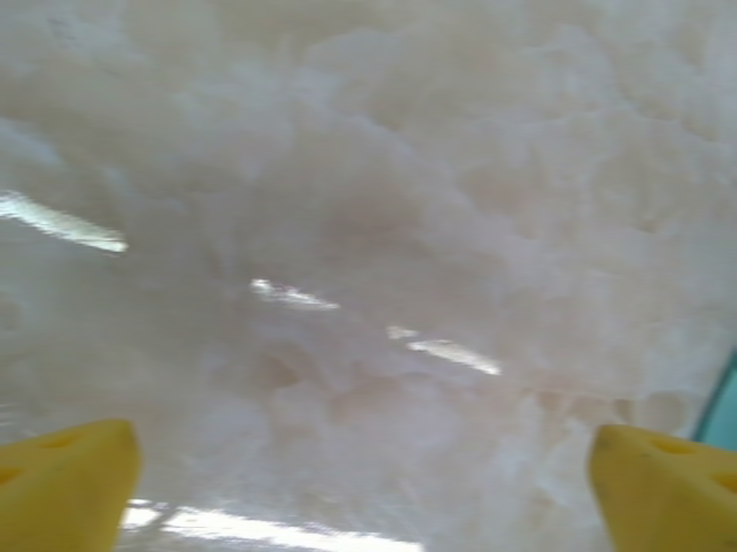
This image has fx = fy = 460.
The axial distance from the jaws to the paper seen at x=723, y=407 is 79 millimetres.
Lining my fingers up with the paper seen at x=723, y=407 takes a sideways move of 153 millimetres right.
